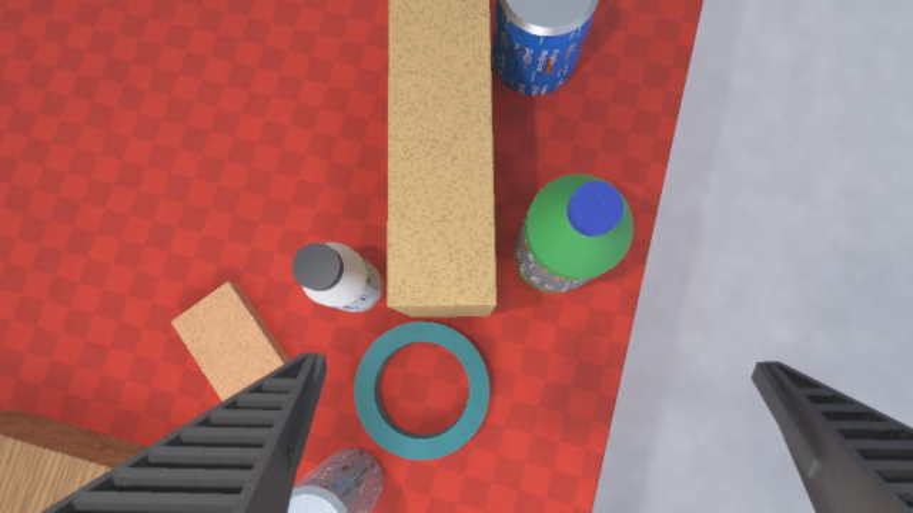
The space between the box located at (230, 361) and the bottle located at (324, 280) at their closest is 5.9 cm.
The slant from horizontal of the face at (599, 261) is 57 degrees.
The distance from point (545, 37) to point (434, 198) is 15.8 cm.
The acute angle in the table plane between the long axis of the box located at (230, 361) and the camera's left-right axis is 54 degrees.
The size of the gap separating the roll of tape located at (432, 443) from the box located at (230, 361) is 4.2 cm.
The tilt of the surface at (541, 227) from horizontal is 57 degrees.
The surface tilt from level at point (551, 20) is 2 degrees.
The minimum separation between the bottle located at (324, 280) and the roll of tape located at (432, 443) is 2.7 cm.
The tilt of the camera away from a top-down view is 9 degrees.
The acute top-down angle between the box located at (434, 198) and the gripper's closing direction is 88 degrees.
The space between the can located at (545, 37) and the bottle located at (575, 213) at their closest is 10.6 cm.
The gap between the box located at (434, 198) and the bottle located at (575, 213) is 2.3 cm.
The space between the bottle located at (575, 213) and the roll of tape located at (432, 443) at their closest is 7.0 cm.
